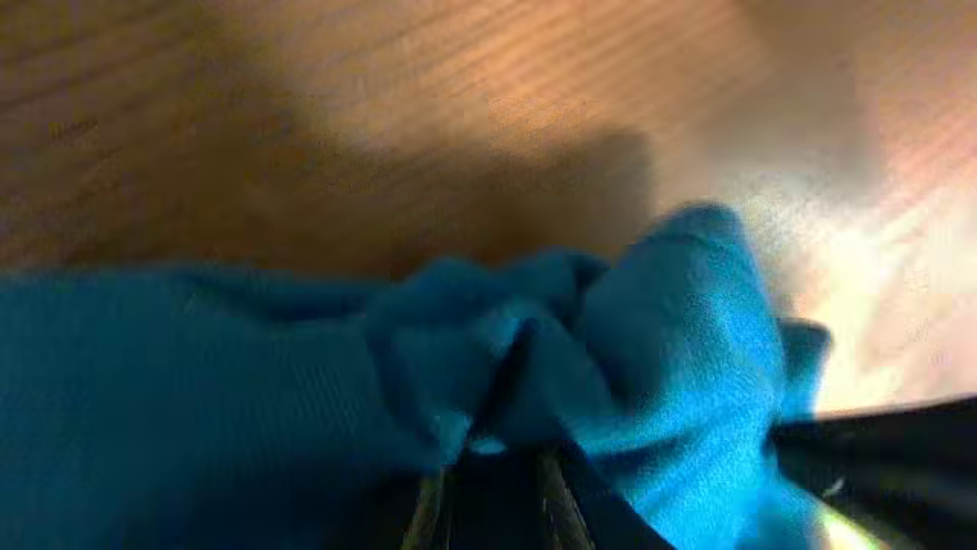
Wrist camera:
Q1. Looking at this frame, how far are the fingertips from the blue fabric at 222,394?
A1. ~48 mm.

